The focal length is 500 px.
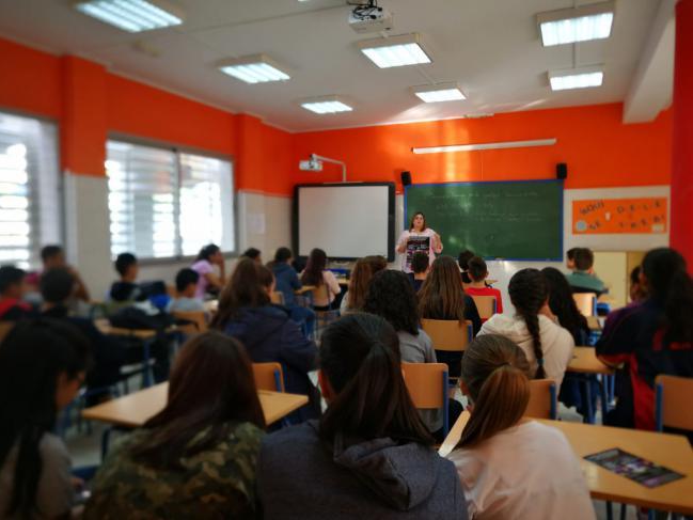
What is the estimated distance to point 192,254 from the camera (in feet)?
2.40

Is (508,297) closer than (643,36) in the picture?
Yes

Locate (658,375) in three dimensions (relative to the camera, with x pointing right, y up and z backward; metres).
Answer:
(1.36, -0.50, -2.19)

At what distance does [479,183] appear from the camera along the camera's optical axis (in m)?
2.73

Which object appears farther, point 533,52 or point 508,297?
point 533,52

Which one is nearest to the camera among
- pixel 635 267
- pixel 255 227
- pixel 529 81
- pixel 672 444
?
pixel 672 444

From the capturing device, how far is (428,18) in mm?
4098

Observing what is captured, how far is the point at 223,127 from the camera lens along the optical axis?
2.22 metres

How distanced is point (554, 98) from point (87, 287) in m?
5.58

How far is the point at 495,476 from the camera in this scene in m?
1.31

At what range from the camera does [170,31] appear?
1007mm

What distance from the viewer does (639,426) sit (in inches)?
92.0

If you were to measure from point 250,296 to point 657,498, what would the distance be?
4.25ft

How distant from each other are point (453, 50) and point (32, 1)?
4910mm

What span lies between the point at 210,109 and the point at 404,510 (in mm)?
1897

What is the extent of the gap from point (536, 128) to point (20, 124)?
411cm

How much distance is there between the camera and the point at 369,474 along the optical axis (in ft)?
2.71

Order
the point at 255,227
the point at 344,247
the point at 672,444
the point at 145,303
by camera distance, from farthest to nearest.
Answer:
the point at 344,247 > the point at 255,227 > the point at 672,444 > the point at 145,303

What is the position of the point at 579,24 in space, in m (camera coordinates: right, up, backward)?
(1.90, 1.93, -4.11)

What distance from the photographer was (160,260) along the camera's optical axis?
62 centimetres

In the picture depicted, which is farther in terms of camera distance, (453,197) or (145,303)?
(453,197)

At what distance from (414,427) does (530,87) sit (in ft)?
18.8

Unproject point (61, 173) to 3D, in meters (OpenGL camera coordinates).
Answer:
(-0.28, 0.09, -0.50)
